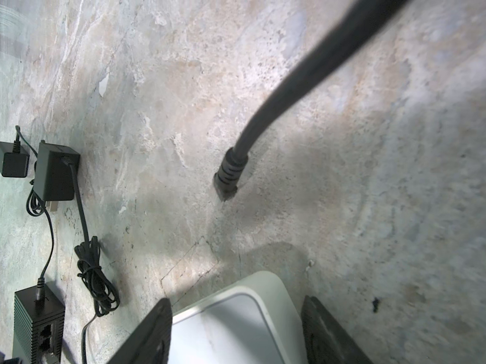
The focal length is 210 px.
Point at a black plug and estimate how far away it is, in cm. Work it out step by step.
Position in the image: (11, 160)
Opposite edges: (11, 177), (12, 143)
Apparent size = √((12 − 11)² + (177 − 143)²) = 34 px
Physical size ≈ 4.7 cm
Distance = focal length × physical size / apparent size = 210 × 4.7 / 34 = 29.0 cm
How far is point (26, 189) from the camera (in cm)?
32.1
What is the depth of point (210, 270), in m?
0.128
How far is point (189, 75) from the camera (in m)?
0.140
